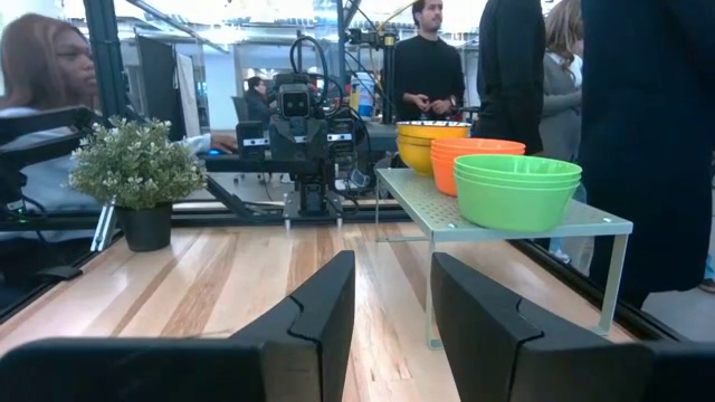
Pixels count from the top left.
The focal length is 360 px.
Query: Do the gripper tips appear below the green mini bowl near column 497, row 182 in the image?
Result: Yes
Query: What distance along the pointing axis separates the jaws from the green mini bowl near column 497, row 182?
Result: ~22.4 centimetres
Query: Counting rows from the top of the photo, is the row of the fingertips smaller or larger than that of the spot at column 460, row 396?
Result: Smaller
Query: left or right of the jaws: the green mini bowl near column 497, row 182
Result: Right
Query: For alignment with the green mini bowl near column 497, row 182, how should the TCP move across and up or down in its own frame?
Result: Right by 11.7 centimetres and down by 4.2 centimetres
